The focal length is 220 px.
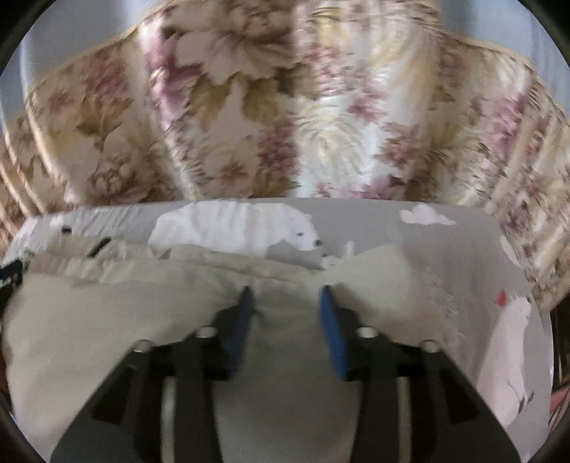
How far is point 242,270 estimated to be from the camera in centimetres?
16.7

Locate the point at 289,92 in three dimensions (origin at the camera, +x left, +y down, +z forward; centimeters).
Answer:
(-0.5, -19.4, 25.7)

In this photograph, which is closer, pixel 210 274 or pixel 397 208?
pixel 210 274

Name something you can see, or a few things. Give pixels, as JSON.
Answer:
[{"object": "sheet", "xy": [481, 285]}]

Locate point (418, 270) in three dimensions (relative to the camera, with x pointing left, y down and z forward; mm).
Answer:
(-118, 33, 167)

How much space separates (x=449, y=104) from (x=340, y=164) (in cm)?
22.8

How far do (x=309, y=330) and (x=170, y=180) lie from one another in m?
0.36

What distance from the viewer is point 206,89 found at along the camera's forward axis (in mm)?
198

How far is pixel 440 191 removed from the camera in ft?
1.04

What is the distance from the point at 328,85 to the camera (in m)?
0.22

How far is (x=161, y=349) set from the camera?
7.2 cm

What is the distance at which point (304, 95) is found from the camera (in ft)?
0.82

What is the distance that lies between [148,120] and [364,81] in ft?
1.05

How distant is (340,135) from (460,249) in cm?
20.3

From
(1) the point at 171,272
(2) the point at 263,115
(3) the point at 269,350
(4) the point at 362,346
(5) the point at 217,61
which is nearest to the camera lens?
(4) the point at 362,346

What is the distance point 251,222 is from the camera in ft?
0.70

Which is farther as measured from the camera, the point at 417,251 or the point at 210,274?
the point at 417,251

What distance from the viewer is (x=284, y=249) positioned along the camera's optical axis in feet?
0.63
